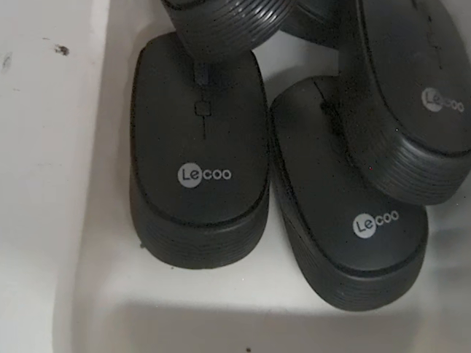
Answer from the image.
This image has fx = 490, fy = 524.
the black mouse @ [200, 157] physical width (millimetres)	55
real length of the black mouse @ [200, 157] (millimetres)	78
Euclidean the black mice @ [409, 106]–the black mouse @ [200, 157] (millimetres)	81
